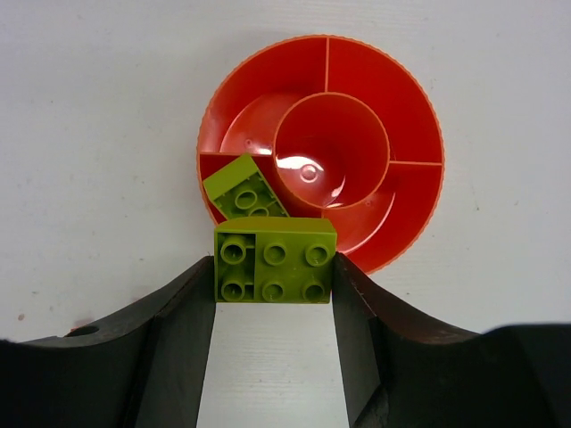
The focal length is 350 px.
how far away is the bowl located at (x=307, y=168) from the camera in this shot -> Around 28.1 cm.
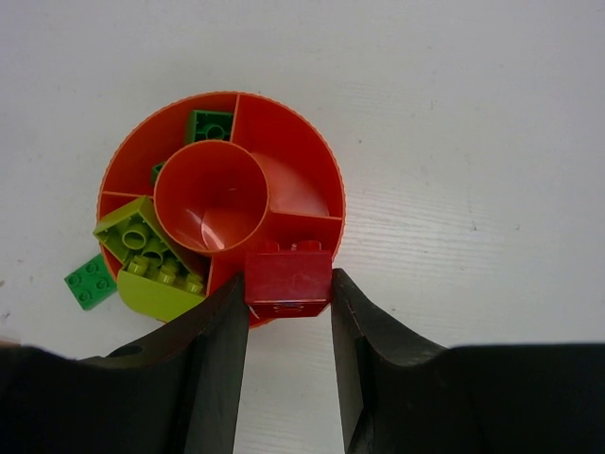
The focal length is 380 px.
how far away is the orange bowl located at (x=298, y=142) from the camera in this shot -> Around 25.2 cm.
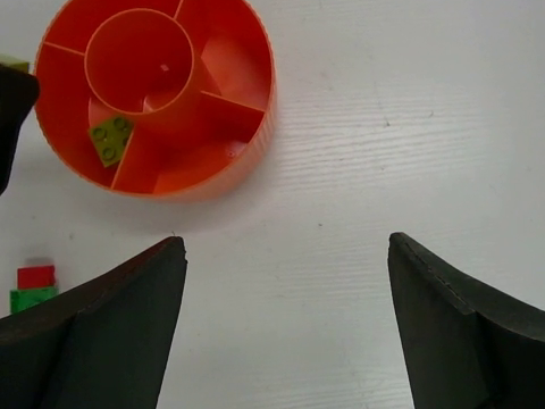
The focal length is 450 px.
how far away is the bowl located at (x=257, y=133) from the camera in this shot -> Around 26.7 cm.
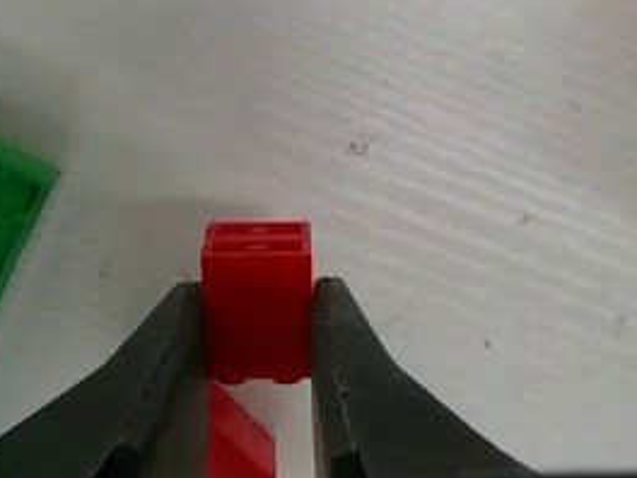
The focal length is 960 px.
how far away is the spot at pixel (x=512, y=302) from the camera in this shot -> Around 17.6 cm.
